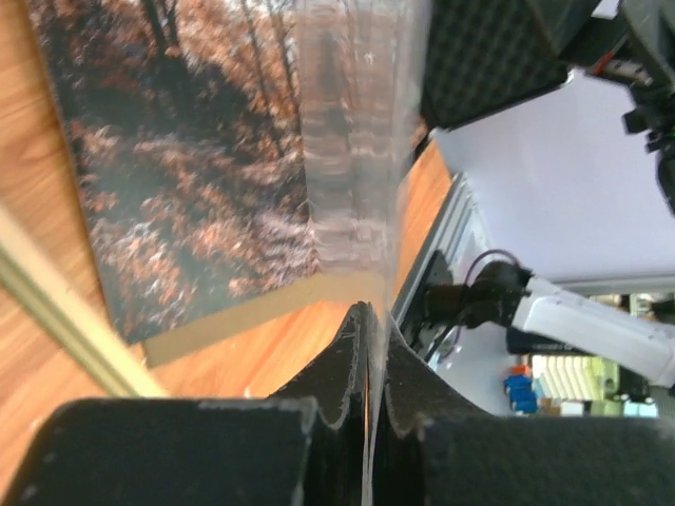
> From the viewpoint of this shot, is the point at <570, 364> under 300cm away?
Yes.
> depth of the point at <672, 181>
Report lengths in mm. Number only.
417
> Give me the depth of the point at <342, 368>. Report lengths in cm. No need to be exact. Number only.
9
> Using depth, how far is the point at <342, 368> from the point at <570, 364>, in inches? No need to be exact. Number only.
83
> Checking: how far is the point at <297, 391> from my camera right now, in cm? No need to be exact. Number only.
8
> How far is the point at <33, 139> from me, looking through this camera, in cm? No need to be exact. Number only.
29
